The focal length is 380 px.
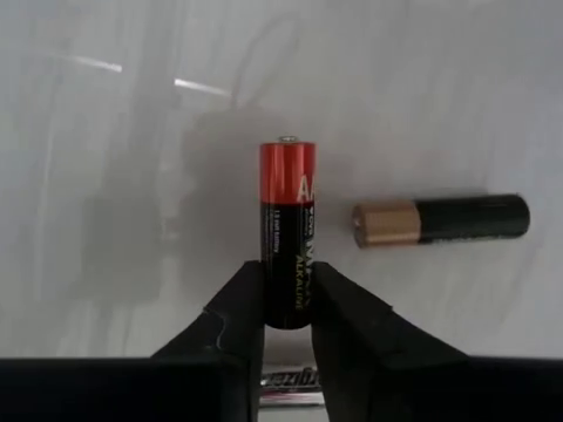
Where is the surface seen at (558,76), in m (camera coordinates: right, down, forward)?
(0.083, -0.041, 0.122)

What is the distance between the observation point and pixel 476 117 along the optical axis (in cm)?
12.2

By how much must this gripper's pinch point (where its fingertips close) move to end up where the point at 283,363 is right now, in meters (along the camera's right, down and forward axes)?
(0.000, 0.027, 0.005)

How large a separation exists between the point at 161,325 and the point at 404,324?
80 millimetres

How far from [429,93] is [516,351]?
90 millimetres

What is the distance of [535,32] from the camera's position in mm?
120

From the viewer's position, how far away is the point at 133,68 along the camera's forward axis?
4.31 inches

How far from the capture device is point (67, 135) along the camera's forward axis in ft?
0.360

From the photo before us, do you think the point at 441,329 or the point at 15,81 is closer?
the point at 15,81

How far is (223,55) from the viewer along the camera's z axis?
112 millimetres

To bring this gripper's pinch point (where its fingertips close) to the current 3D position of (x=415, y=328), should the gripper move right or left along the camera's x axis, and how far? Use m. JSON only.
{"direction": "right", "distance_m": 0.023}

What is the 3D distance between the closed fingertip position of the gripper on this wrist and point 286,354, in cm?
2.5

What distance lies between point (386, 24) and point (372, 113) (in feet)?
0.085

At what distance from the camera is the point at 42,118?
0.108 m

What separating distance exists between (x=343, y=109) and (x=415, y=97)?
2.2 cm

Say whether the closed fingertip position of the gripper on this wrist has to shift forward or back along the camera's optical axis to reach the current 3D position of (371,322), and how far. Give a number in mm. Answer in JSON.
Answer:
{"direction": "back", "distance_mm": 40}

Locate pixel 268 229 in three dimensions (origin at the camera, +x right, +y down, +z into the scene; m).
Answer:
(-0.004, 0.005, 0.097)

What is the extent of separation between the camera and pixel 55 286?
0.377 ft

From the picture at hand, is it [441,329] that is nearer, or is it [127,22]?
[127,22]

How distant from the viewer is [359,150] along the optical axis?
119 millimetres

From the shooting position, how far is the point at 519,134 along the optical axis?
123 millimetres

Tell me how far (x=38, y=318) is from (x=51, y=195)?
0.041 meters

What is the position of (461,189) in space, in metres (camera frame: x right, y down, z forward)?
(0.056, -0.007, 0.124)
